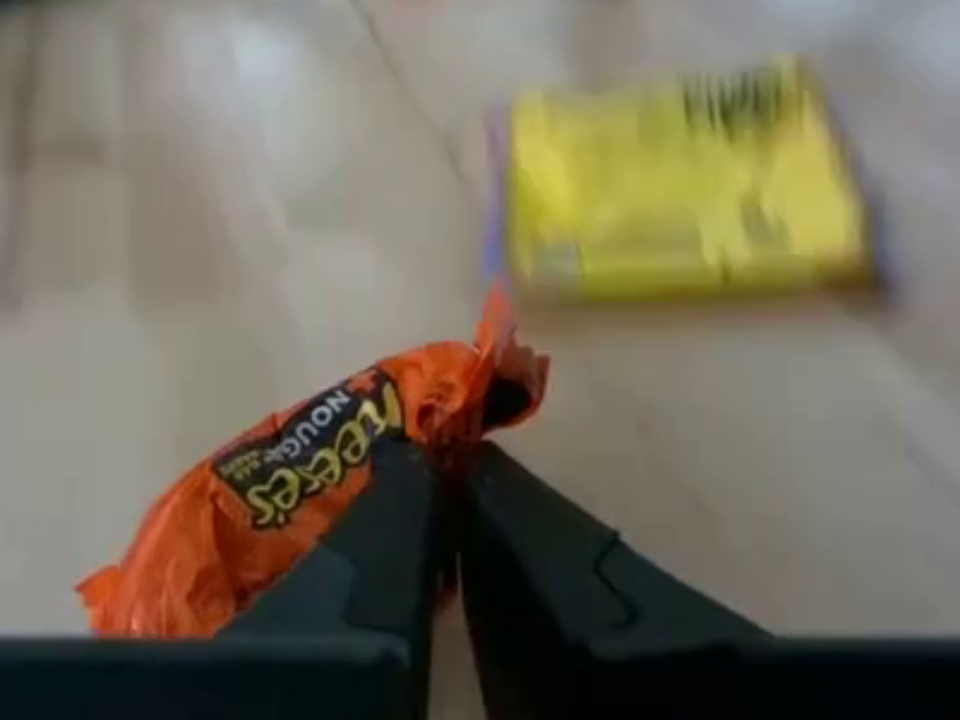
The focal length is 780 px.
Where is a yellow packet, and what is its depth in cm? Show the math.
Pixel: (680, 181)
Edges: (502, 213), (856, 166)
Apparent size = √((856 - 502)² + (213 - 166)²) = 357 px
Physical size ≈ 7.6 cm
Depth = focal length × physical size / apparent size = 780 × 7.6 / 357 = 16.6 cm
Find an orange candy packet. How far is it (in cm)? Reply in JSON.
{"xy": [296, 490], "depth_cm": 10.8}
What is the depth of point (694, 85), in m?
0.18
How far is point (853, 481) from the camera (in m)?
0.12
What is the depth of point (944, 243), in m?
0.15
